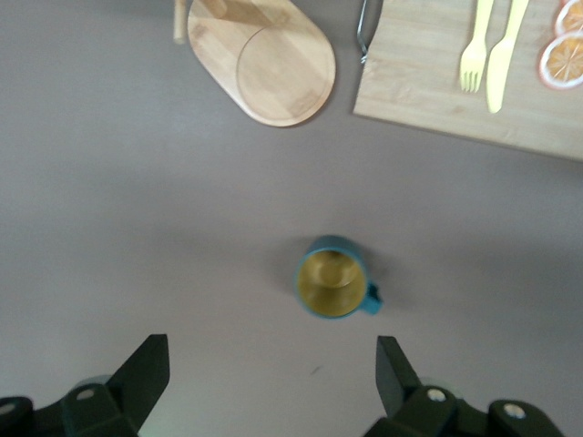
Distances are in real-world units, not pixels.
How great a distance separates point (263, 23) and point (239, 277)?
0.341 m

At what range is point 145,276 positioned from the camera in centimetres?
53.3

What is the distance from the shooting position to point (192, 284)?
1.714 ft

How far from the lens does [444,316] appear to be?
470 millimetres

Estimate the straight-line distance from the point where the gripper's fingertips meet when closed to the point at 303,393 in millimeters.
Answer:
403

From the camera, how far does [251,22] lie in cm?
44.7

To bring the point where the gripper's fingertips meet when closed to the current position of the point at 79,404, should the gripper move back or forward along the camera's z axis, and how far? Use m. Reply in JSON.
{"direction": "back", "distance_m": 0.064}

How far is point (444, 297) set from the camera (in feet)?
1.532

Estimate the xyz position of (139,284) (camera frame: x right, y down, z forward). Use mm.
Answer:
(-236, 95, 536)

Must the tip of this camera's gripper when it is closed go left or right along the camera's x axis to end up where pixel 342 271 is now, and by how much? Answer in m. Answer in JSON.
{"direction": "right", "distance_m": 0.075}

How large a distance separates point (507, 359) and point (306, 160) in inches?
14.78

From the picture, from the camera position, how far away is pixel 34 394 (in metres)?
0.600

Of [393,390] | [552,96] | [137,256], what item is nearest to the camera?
[393,390]

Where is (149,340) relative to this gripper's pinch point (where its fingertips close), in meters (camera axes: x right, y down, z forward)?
(-0.049, -0.014, -0.021)

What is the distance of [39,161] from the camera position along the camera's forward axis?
0.535 m

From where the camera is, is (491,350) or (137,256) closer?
(491,350)

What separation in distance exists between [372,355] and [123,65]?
538 millimetres

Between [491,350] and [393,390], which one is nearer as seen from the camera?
[393,390]

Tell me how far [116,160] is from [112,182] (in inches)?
1.30

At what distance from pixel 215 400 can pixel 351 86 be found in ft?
1.636

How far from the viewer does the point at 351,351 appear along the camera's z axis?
0.498 m

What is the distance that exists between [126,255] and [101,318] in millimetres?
116

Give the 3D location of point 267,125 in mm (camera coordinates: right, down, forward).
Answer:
(-36, -130, 472)

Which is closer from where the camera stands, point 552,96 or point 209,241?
point 552,96

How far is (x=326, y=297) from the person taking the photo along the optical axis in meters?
0.465

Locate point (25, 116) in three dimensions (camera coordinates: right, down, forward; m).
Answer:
(-0.405, -0.159, 0.528)

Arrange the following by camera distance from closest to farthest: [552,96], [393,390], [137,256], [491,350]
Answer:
[393,390] → [552,96] → [491,350] → [137,256]
